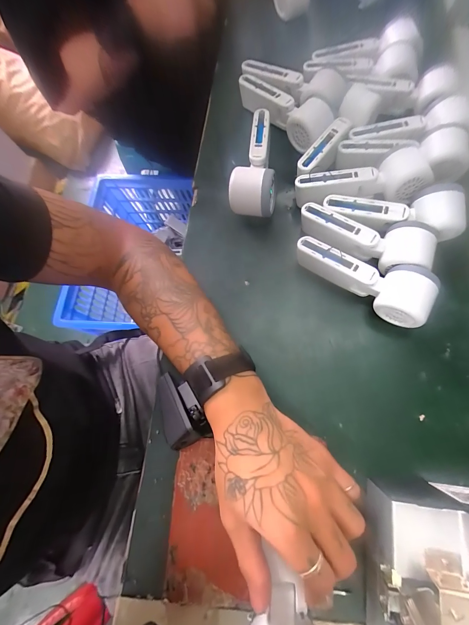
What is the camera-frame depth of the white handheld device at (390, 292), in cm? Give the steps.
Edge pixels: (296, 257), (438, 295)
Actual size parallel to the image plane ~ 17.4 cm
Apparent size = sqrt((438 - 296)**2 + (295 - 257)**2) = 147 px
Focal length ~ 280 px
Depth = focal length * actual size / apparent size = 280 * 17.4 / 147 = 33.1 cm
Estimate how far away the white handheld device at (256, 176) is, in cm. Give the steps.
Edge pixels: (259, 108), (259, 217)
Actual size parallel to the image plane ~ 15.4 cm
Apparent size = 217 - 108 = 109 px
Depth = focal length * actual size / apparent size = 280 * 15.4 / 109 = 39.6 cm
